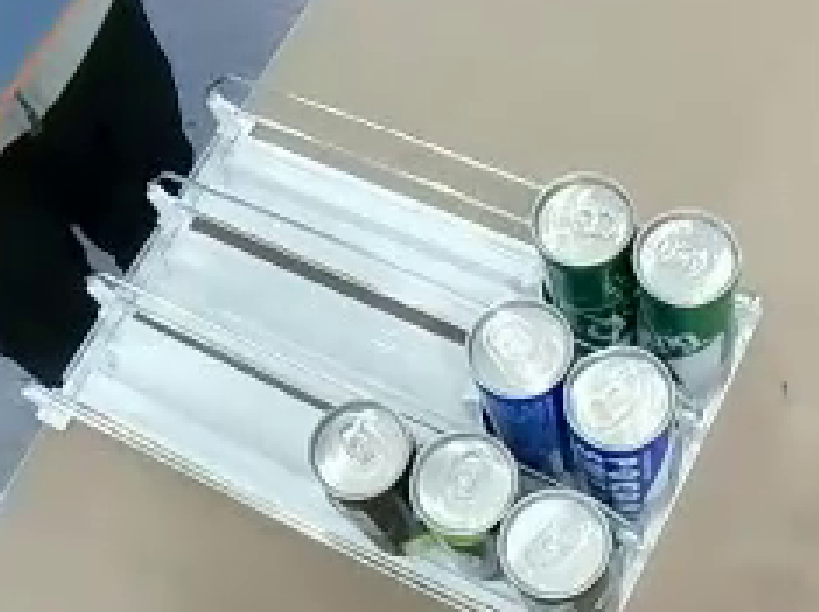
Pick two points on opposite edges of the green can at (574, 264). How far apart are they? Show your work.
Physical span: about 4.3 cm
Edge pixels: (544, 264), (631, 264)
Span in pixels = 631 - 544 = 87 px
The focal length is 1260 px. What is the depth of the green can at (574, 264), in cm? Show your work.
Depth = focal length * physical span / span in pixels = 1260 * 4.3 / 87 = 62.3 cm
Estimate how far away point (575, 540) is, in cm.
56.6
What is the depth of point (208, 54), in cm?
206.2
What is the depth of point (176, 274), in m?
0.802
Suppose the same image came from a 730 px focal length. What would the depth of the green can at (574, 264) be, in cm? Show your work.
Depth = focal length * physical span / span in pixels = 730 * 4.3 / 87 = 36.1 cm
